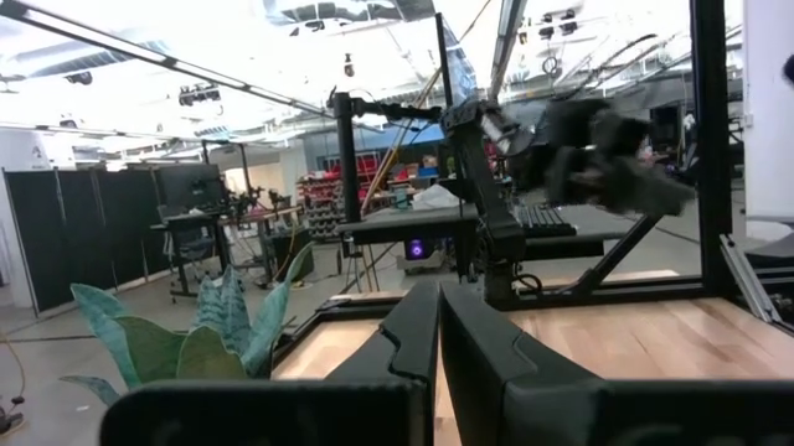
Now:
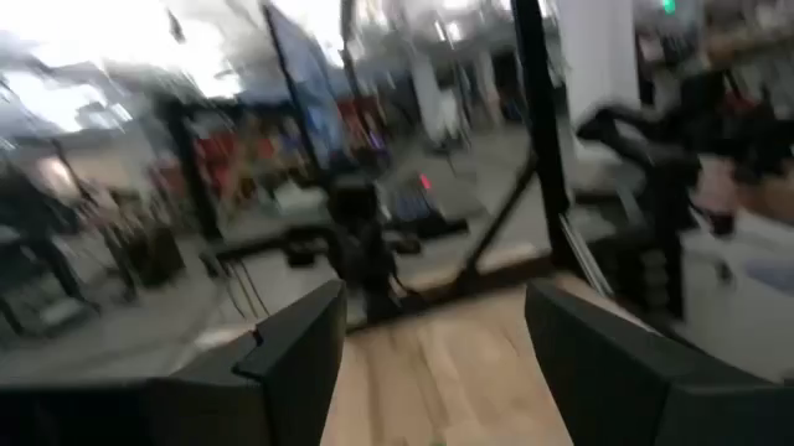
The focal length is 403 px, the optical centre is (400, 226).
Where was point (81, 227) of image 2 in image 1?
[243, 219]
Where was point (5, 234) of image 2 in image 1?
[194, 211]
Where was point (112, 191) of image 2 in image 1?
[272, 193]
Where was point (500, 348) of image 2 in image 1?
[627, 348]
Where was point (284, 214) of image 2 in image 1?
[417, 213]
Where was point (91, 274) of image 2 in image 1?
[242, 260]
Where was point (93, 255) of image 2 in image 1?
[246, 245]
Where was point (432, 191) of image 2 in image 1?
[566, 213]
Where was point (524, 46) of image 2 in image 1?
[698, 45]
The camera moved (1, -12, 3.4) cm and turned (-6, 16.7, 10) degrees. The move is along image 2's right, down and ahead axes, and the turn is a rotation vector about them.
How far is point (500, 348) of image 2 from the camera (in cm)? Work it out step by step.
Same point in image 1: (627, 348)
Lens distortion: small
With the camera's turn undone = (627, 348) rotated by (6, -16.7, -10) degrees = (500, 266)
Shift in y = 266 - 348 = -82 px
Pixels from centre = 266 - 226 = 40 px
Depth = (focal length * move down - pixels from centre * move ahead) / shift = (403 * (-12) - 40 * 3.4) / (-82) = (-4836 - 136) / (-82) = -4972 / (-82) = 60.6 cm
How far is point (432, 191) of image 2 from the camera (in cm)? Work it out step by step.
Same point in image 1: (566, 213)
Lens distortion: small
With the camera's turn undone = (566, 213) rotated by (6, -16.7, -10) degrees = (434, 156)
Shift in y = 156 - 191 = -35 px
Pixels from centre = 156 - 226 = -70 px
Depth = (focal length * move down - pixels from centre * move ahead) / shift = (403 * (-12) - (-70) * 3.4) / (-35) = (-4836 - (-238)) / (-35) = -4598 / (-35) = 131.4 cm
